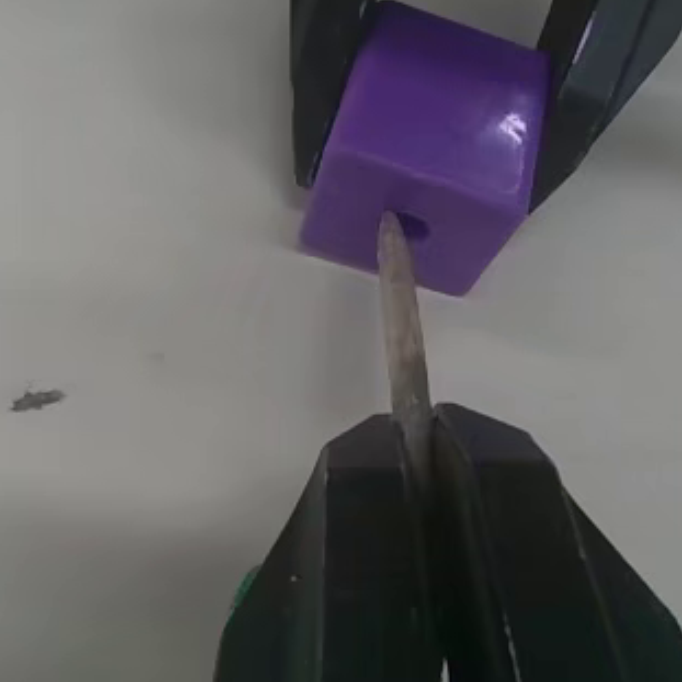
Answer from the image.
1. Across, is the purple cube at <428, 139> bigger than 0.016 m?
yes
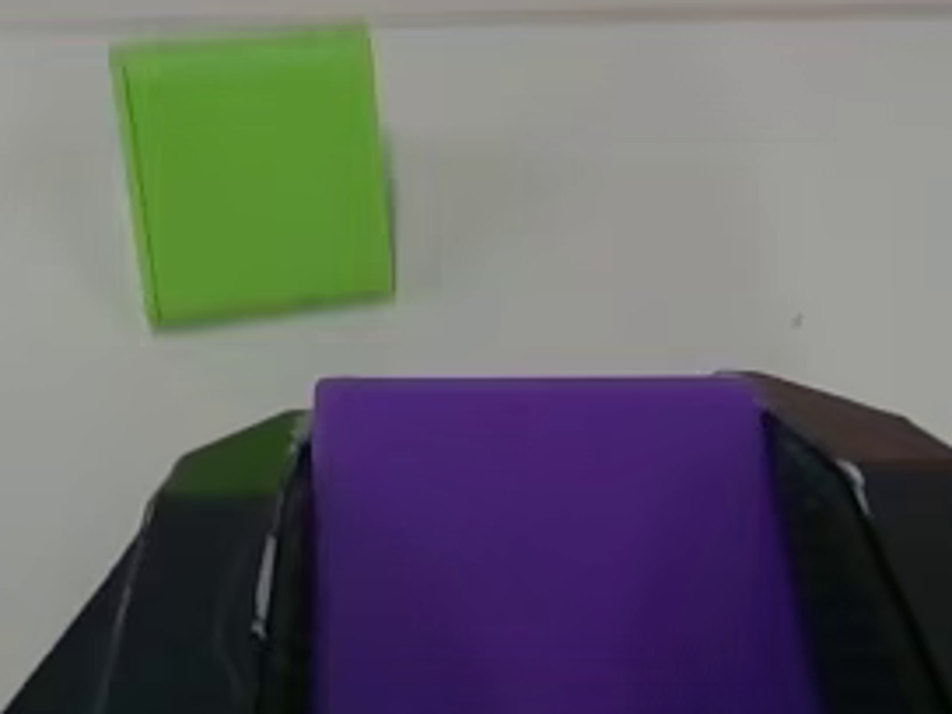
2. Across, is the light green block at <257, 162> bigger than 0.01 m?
yes
